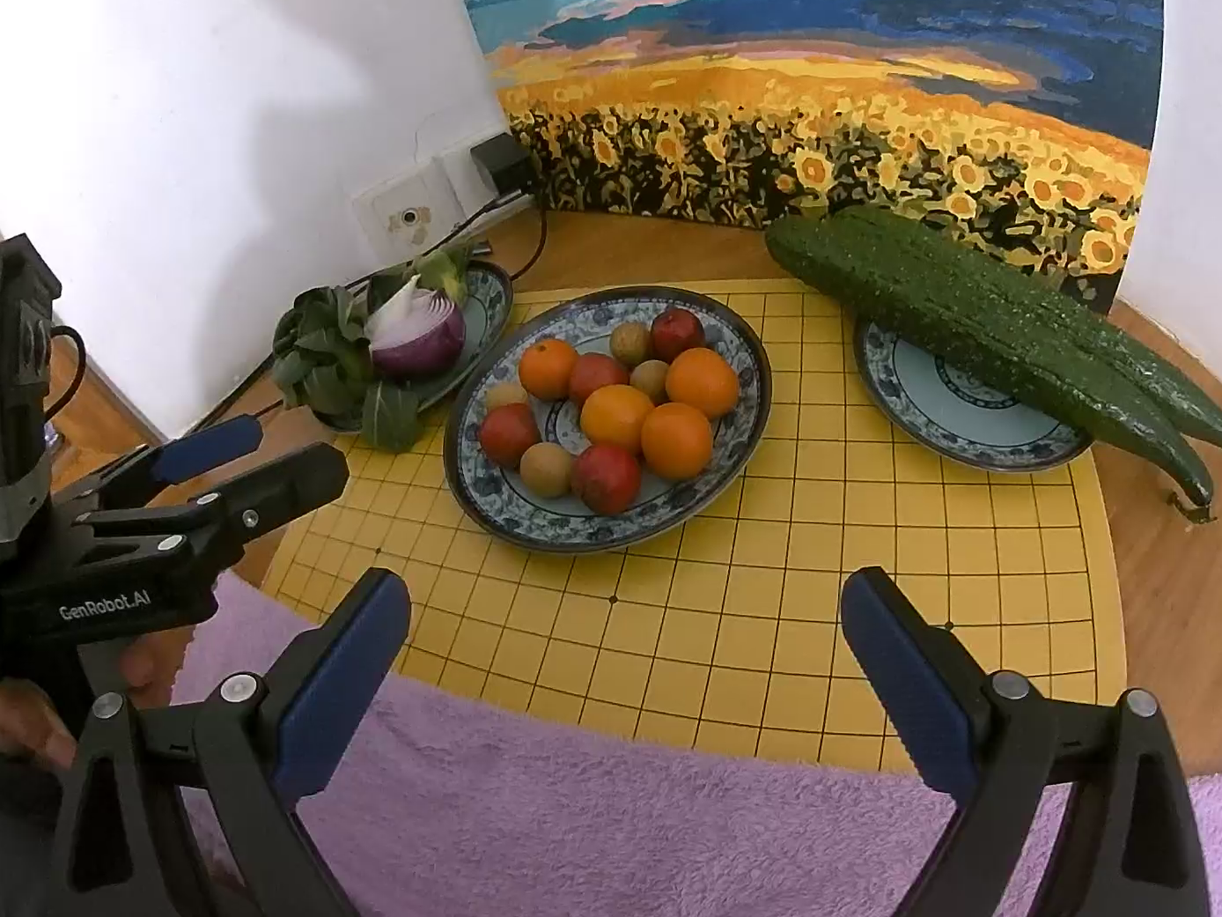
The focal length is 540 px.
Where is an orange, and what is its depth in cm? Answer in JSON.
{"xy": [678, 436], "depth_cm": 23.4}
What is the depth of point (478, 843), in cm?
15.7
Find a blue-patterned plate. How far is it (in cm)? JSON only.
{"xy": [492, 492], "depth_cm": 26.8}
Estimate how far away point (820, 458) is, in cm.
24.4
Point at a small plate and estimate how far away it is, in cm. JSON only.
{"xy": [976, 425], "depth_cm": 22.4}
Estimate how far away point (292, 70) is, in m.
0.323
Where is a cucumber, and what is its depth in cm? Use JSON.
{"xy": [932, 301], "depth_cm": 22.3}
